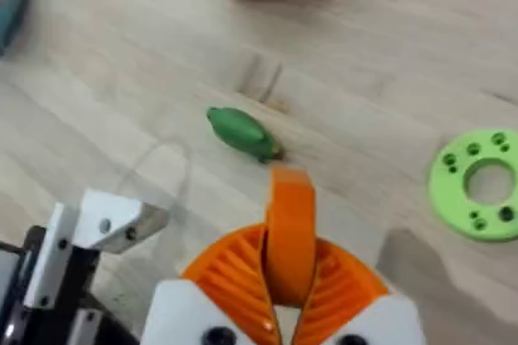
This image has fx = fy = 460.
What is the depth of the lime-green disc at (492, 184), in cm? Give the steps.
True size ≈ 8.5 cm
Endpoints: (492, 130), (492, 240)
Apparent size = 240 − 130 = 110 px
Distance from the camera = focal length × true size / apparent size = 460 × 8.5 / 110 = 35.5 cm
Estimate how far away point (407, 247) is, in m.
0.386
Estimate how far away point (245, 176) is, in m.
0.475
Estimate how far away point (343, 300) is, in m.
0.164
